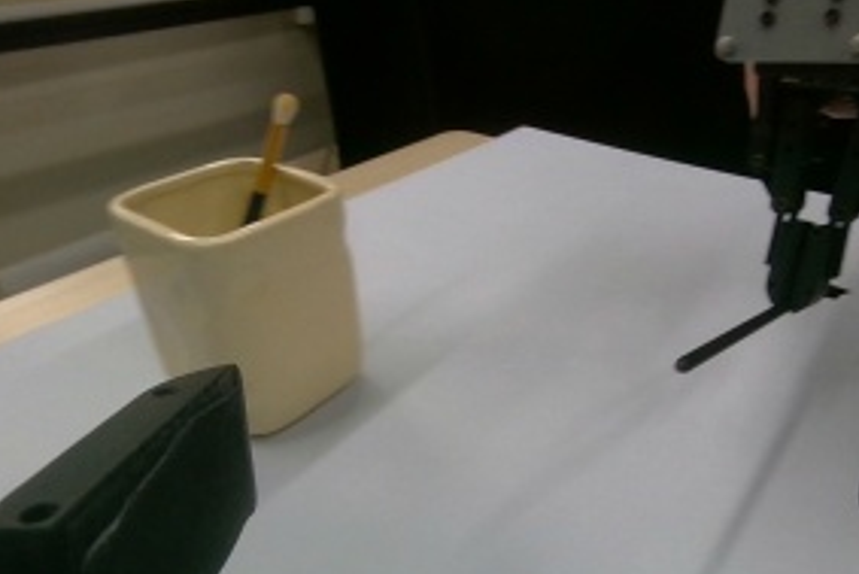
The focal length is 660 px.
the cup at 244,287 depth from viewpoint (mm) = 273
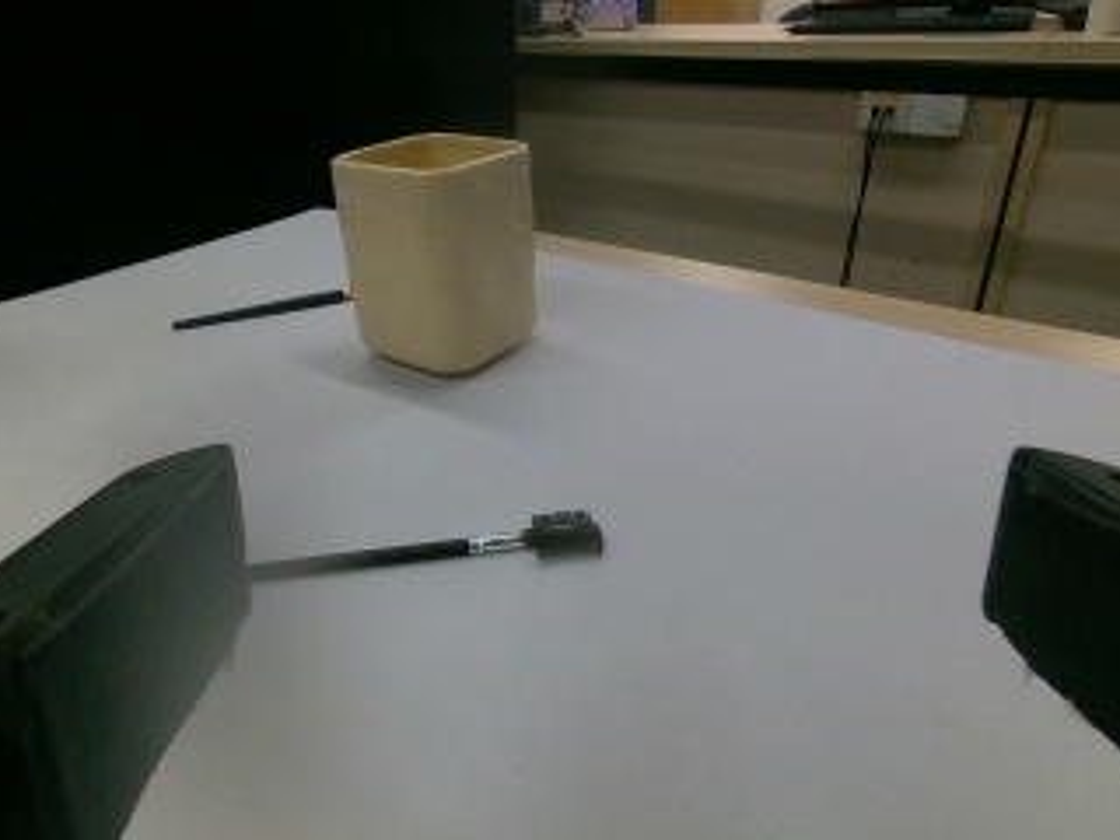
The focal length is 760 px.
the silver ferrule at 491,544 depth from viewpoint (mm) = 287
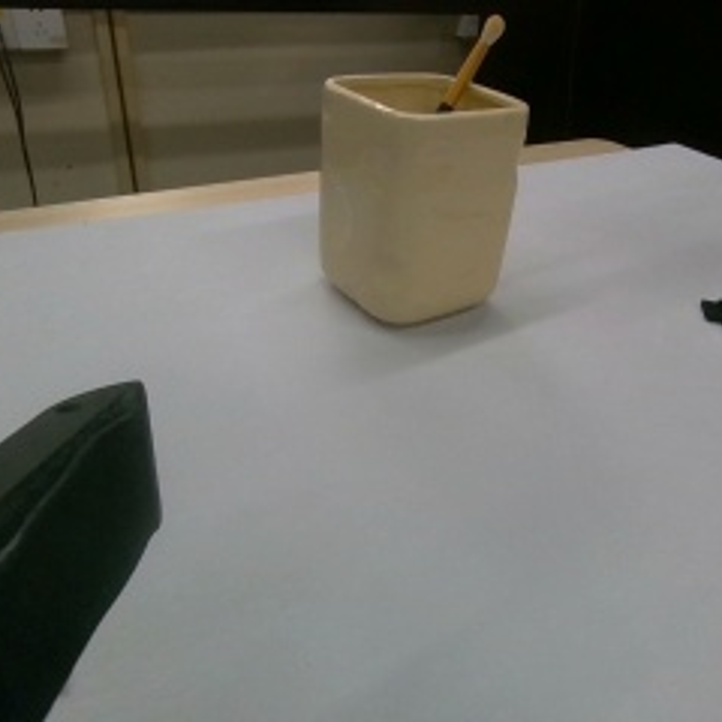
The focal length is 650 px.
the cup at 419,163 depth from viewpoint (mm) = 288
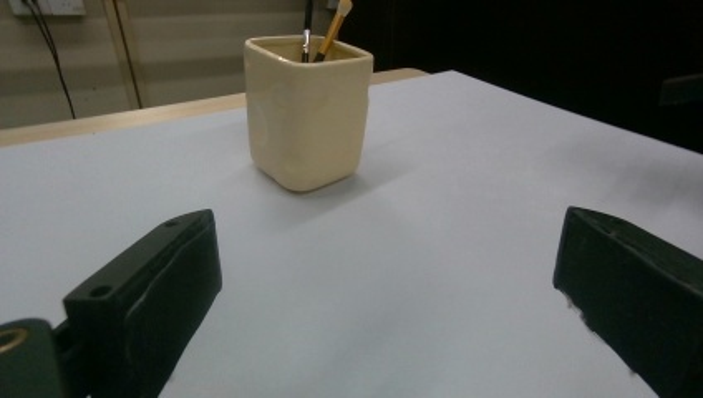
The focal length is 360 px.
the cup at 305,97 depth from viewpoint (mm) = 253
